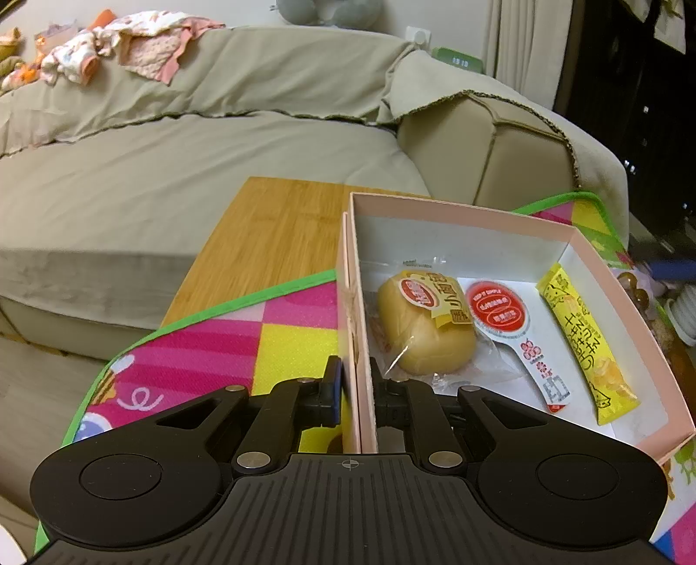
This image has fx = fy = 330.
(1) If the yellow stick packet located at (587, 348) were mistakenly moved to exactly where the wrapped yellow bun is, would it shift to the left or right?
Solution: Left
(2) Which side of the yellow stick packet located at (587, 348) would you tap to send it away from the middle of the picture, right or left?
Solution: Left
